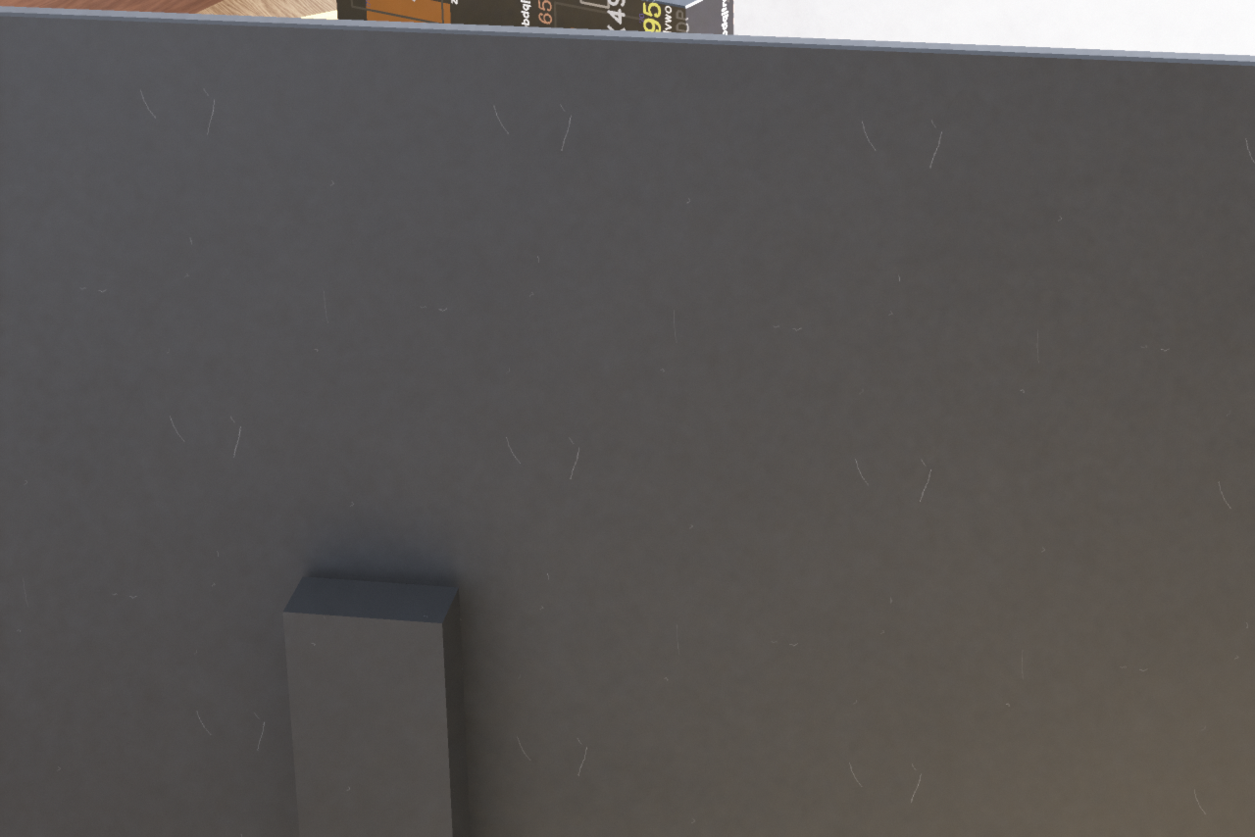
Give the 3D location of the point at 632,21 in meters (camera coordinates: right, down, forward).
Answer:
(0.002, -0.178, 1.324)

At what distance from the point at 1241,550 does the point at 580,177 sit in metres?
0.244

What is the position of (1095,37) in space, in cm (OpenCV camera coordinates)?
(78.0, -63.5, 493.2)

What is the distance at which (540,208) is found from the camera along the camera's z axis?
3.100ft

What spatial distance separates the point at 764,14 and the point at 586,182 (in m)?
4.336

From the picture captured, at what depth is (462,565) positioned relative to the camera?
1.007 meters

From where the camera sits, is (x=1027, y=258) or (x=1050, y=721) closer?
(x=1027, y=258)

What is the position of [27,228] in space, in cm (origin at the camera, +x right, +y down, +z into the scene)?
(-19.8, -6.3, 98.0)

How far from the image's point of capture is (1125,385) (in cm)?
93.7

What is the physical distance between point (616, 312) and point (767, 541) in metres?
0.094

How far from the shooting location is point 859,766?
3.328ft

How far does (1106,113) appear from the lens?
899 millimetres

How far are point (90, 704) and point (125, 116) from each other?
0.226m

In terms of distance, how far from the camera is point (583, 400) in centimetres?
97.2

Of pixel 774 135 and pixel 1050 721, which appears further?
pixel 1050 721

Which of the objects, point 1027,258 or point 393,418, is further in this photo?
point 393,418

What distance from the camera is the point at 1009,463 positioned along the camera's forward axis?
0.955 metres

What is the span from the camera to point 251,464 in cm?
100.4

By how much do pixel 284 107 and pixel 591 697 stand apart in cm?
23.1

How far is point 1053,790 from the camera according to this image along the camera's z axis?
1005 millimetres

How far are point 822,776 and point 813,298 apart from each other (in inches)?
7.04
